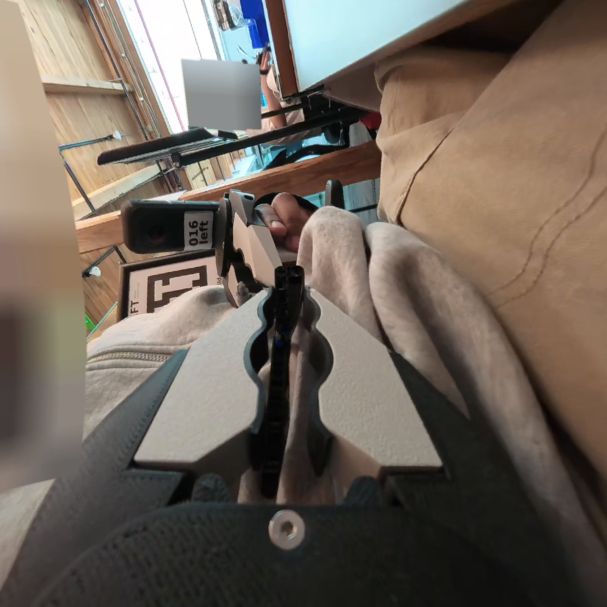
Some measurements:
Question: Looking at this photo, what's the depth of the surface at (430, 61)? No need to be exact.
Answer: The camera is 20 cm from the surface at (430, 61).

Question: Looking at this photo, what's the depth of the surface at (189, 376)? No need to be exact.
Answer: The camera is 8 cm from the surface at (189, 376).

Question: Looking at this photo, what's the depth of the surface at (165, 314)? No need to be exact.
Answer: The camera is 28 cm from the surface at (165, 314).

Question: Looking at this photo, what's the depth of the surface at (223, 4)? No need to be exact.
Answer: The camera is 223 cm from the surface at (223, 4).

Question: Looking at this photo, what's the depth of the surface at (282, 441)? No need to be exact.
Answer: The camera is 12 cm from the surface at (282, 441).

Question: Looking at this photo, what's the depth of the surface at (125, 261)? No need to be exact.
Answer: The camera is 398 cm from the surface at (125, 261).

